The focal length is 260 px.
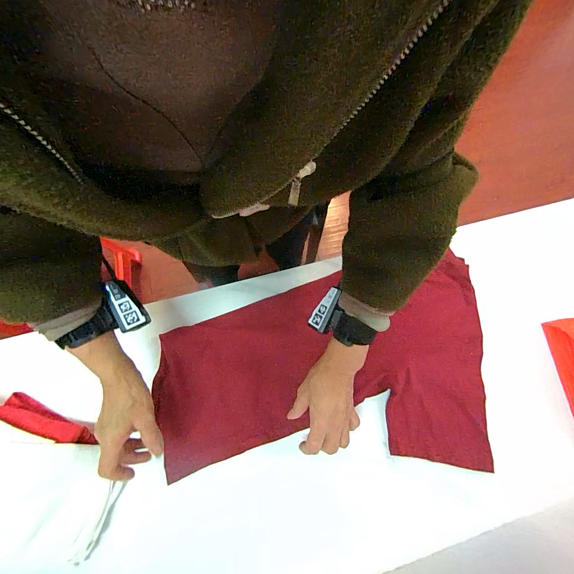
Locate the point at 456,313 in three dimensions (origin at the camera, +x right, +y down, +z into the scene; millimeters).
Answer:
(315, 49, 489)

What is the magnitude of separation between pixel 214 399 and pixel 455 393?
1.321ft

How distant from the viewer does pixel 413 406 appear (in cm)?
43.5

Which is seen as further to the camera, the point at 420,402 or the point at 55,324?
the point at 420,402

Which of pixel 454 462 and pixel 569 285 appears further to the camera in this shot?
pixel 569 285

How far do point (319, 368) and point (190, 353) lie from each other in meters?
0.233

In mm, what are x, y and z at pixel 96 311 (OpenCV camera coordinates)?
(-227, 29, 314)

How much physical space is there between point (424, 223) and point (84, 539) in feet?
1.923

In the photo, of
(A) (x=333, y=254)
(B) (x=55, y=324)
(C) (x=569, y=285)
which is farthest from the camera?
(A) (x=333, y=254)

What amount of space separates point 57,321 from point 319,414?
324 millimetres

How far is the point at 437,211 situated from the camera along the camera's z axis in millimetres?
268

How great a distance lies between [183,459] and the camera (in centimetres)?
39.7

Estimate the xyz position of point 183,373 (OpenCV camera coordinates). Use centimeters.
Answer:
(-17.1, 14.4, 43.7)

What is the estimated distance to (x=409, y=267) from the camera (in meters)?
0.293

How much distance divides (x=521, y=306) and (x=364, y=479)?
658mm

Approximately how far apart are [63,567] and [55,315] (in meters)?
0.340

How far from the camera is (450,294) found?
19.86 inches

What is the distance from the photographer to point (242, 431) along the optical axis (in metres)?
0.422

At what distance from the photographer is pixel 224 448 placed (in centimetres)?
41.0

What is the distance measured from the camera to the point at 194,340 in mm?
462

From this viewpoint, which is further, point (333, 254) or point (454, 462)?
point (333, 254)

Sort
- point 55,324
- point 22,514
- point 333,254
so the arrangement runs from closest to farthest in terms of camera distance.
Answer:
point 55,324
point 22,514
point 333,254

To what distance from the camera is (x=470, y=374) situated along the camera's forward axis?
449mm
